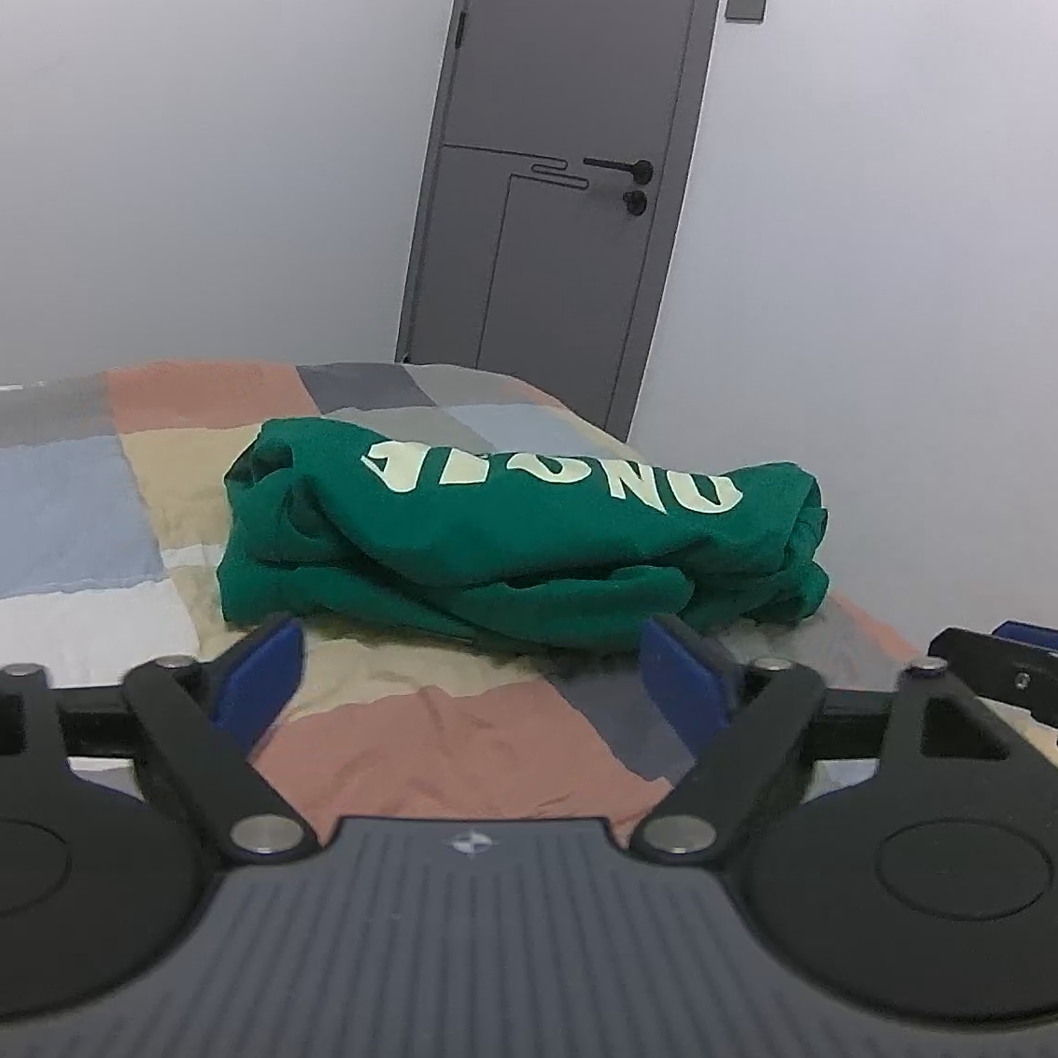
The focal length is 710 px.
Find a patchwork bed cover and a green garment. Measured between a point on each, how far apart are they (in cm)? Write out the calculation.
Patchwork bed cover: at (53, 524), depth ≈ 55.5 cm
Green garment: at (484, 549), depth ≈ 49.2 cm
Difference in the image plane ≈ 38.9 cm
Depth difference = 55.5 - 49.2 = 6.3 cm
Distance = √(difference in the image plane² + depth difference²) = √(38.9² + 6.3²) = 39.4 cm
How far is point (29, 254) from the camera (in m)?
1.407
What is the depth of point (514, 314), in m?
1.708
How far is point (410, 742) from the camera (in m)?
0.418
